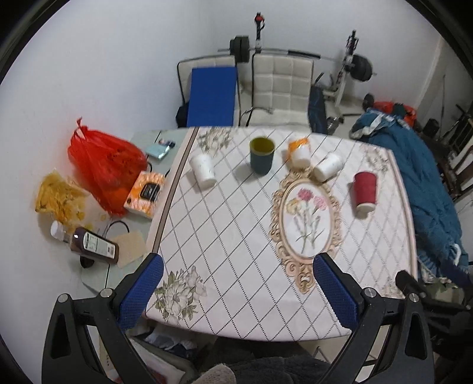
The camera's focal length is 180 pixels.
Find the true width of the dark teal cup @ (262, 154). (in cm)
Width-wise, the dark teal cup @ (262, 154) comes in at 6.4 cm.
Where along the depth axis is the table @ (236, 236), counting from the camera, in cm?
The depth of the table @ (236, 236) is 47.5 cm.
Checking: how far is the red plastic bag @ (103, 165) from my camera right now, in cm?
The red plastic bag @ (103, 165) lies at roughly 43.5 cm from the camera.
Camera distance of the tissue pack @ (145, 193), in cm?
Looking through the camera, the tissue pack @ (145, 193) is about 49.3 cm away.
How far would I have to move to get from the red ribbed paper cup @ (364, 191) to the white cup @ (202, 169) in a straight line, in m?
A straight line from the red ribbed paper cup @ (364, 191) to the white cup @ (202, 169) would be 0.485 m long.
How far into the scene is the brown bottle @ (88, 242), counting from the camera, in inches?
The brown bottle @ (88, 242) lies at roughly 13.3 in from the camera.
